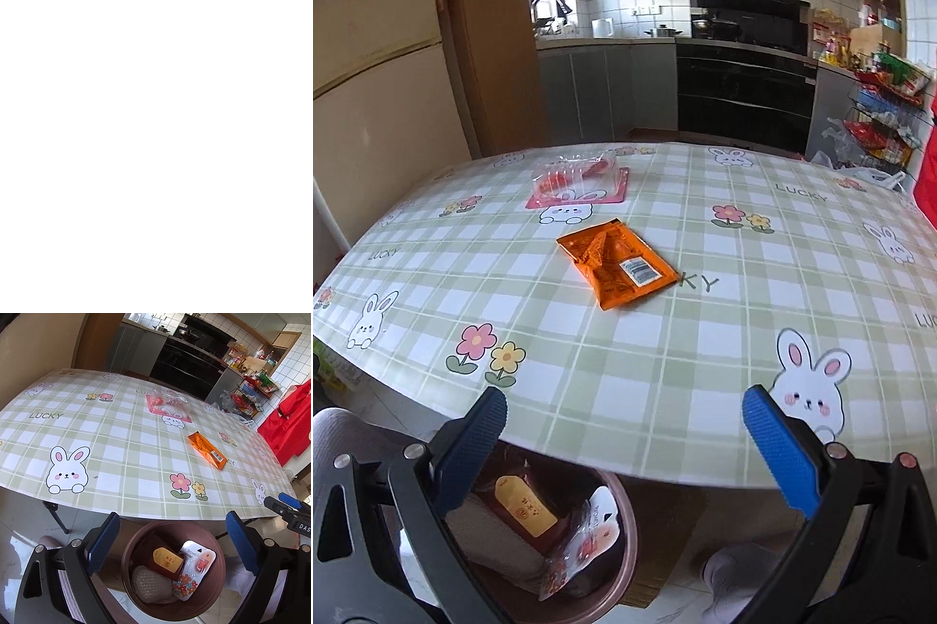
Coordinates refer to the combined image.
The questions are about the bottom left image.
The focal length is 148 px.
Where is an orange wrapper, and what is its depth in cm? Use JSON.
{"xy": [206, 451], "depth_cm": 36.0}
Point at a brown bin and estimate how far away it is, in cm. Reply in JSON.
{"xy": [125, 559], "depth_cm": 23.5}
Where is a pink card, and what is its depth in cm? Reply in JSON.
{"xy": [168, 407], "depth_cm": 44.4}
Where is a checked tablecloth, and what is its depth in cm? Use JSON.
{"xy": [115, 437], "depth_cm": 27.1}
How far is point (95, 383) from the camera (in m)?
0.376
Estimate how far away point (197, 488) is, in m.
0.281
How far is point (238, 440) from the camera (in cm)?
55.3
